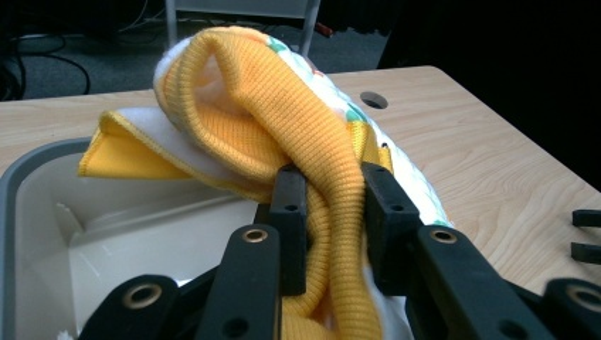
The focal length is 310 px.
distance camera point (321, 176)
That's 9.3 centimetres.

I'd like the distance from the camera to the tub @ (27, 206).
Approximately 19.6 centimetres.

21 centimetres: is the garment @ (282, 121) farther than that from the camera?
no

Which of point (14, 51) and point (295, 306) is at the greater distance from the camera?
I'd go with point (14, 51).

Which object lies further away from the lens, point (326, 31) or point (193, 262)?
Point (326, 31) is the farther one.

